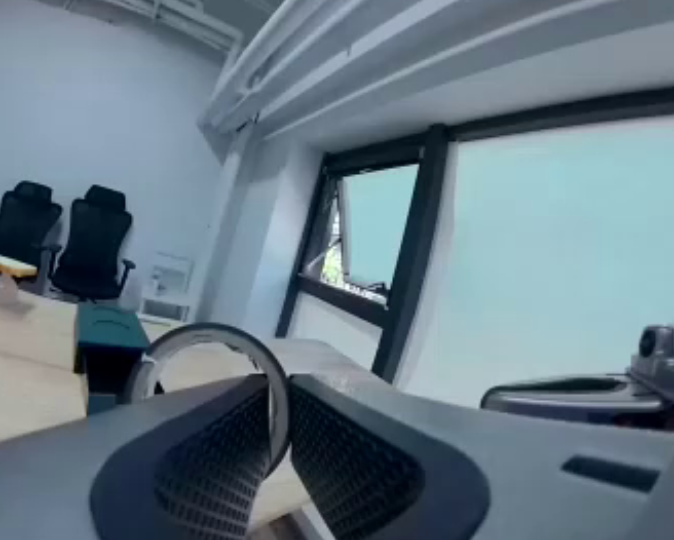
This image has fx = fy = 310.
Depth reading at the spot at pixel [321, 233]? Round it.
2.1m
camera to the spot at pixel [235, 280] distance pls
Round it.
2.3m
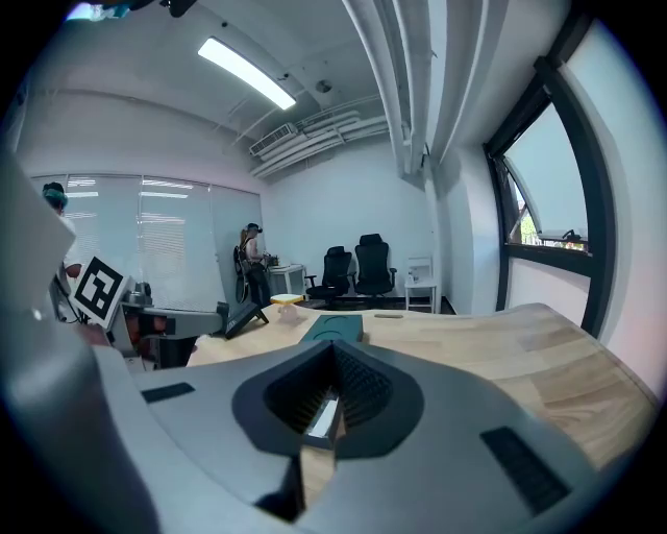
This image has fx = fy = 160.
Depth reading at the spot at pixel [269, 236]? Round it.
3.3m
camera to the spot at pixel [280, 277] distance pls
Round it.
3.2m
